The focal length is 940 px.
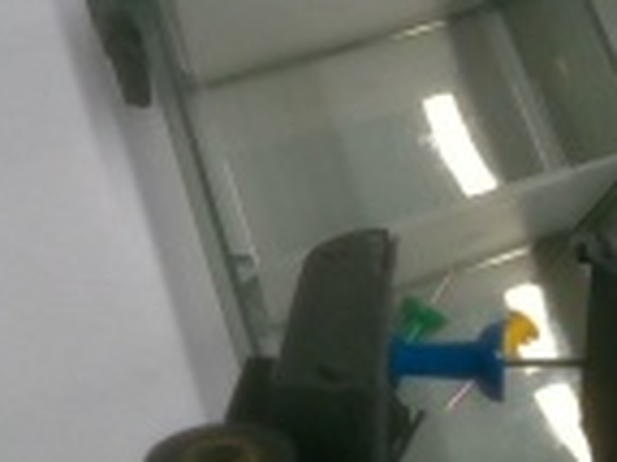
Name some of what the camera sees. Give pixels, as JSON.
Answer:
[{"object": "yellow pin", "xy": [519, 330]}, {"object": "blue push pin", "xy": [442, 360]}]

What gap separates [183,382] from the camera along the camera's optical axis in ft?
0.55

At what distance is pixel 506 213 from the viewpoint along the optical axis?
142 mm

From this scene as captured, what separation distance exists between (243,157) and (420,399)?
0.06 m

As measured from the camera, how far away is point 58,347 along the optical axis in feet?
0.56

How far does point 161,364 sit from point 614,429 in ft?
0.33

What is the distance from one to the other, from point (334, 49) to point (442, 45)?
0.069 ft

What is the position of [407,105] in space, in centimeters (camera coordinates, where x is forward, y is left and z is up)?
(18.0, -1.9, 2.4)

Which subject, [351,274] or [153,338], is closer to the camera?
[351,274]

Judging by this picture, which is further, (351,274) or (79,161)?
(79,161)

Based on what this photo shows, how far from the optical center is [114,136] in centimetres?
18.0

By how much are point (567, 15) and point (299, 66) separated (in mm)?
54

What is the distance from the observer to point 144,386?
168 millimetres

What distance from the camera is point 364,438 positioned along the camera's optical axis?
0.239ft

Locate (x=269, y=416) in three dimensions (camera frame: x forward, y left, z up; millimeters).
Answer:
(75, 3, -15)

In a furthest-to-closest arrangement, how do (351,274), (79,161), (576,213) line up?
1. (79,161)
2. (576,213)
3. (351,274)

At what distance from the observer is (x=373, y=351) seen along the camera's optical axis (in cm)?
7.8

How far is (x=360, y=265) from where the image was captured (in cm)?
9.5
